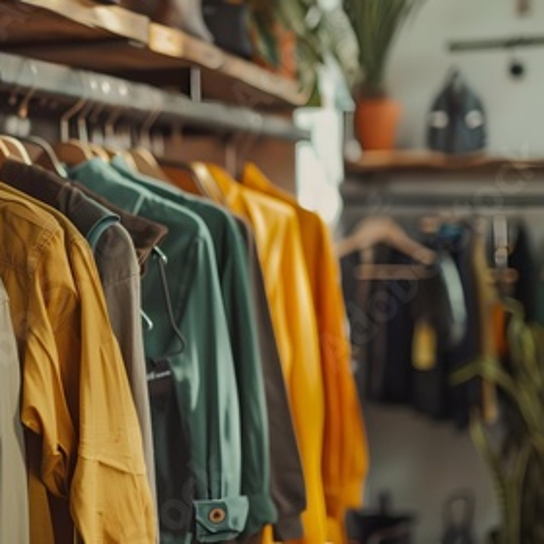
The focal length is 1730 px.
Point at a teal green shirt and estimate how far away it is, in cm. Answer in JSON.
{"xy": [238, 340], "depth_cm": 314.6}
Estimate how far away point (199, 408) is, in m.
3.022
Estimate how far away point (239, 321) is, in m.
3.147
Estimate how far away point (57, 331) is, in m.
2.694
